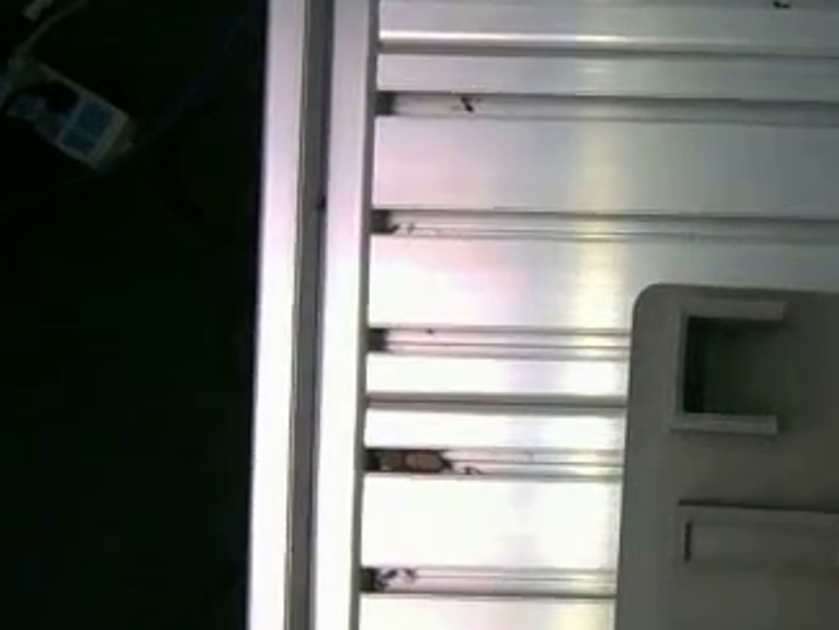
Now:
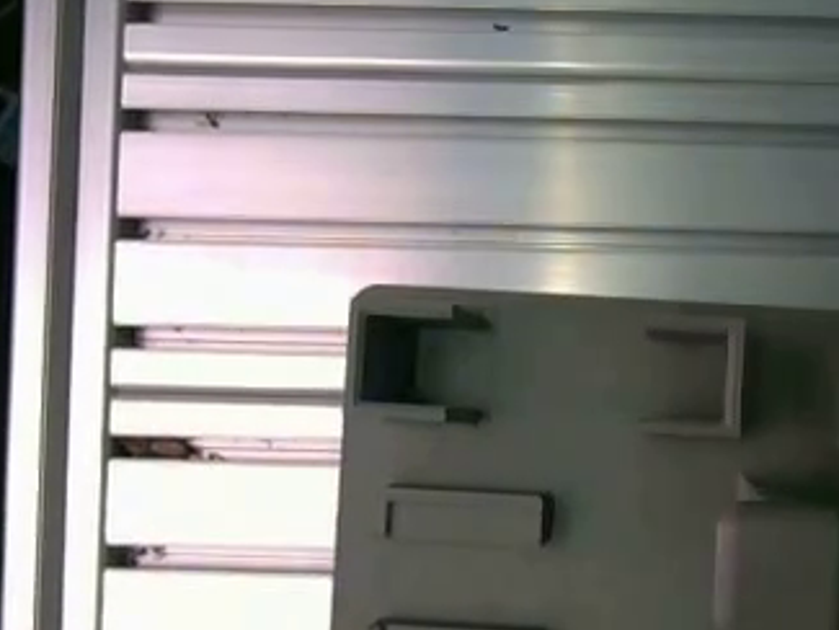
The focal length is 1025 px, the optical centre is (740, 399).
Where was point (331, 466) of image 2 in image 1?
[595, 481]
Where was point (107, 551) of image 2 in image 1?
[361, 573]
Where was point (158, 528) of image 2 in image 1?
[412, 548]
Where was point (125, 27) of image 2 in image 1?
[379, 2]
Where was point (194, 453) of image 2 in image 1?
[450, 466]
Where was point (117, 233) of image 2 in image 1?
[370, 227]
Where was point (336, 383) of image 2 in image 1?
[606, 390]
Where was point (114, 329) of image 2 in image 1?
[368, 331]
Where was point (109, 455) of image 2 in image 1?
[364, 468]
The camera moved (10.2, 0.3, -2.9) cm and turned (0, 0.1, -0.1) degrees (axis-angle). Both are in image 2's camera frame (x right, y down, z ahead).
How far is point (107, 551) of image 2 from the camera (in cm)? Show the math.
In image 1: (361, 573)
Lens distortion: too large to triangulate
Depth ≈ 36.7 cm
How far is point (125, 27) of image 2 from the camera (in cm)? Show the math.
In image 1: (379, 2)
Lens distortion: too large to triangulate
Depth ≈ 37.1 cm
